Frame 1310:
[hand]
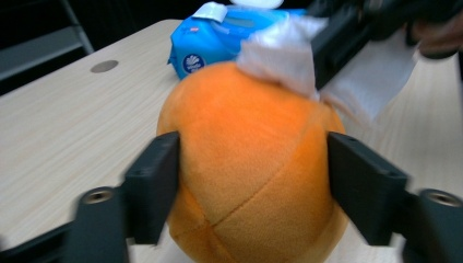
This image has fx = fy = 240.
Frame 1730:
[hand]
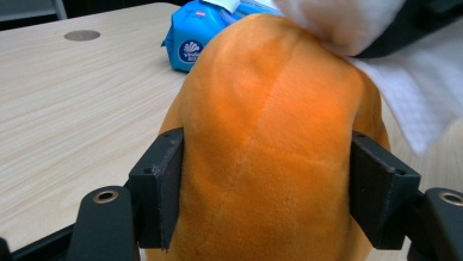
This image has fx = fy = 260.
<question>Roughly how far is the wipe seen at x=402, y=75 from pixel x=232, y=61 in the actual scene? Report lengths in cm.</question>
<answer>6.8</answer>
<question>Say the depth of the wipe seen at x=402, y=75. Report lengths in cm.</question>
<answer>9.8</answer>
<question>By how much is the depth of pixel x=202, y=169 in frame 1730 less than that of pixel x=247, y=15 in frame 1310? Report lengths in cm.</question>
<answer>25.6</answer>
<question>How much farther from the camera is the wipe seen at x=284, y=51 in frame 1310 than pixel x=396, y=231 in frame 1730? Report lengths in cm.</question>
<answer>3.0</answer>
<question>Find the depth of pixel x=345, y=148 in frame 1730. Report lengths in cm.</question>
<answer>7.9</answer>
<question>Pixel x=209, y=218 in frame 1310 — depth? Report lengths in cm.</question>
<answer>7.9</answer>
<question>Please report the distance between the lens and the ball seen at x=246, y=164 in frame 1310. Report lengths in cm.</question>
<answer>9.0</answer>
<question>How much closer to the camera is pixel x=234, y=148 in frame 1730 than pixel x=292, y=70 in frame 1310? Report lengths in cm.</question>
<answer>2.6</answer>
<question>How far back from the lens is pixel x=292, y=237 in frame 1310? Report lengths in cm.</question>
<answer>8.0</answer>
